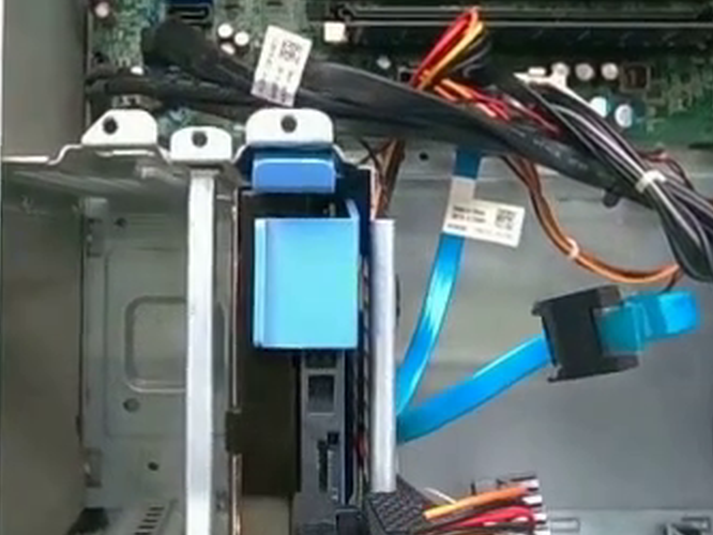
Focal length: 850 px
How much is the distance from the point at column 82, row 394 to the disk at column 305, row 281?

7.0 inches

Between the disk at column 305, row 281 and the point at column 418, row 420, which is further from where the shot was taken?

the point at column 418, row 420

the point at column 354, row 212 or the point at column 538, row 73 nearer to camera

the point at column 354, row 212

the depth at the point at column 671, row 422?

13.4 inches

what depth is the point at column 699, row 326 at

13.3 inches

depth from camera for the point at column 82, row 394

12.5 inches

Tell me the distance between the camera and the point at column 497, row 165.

11.5 inches

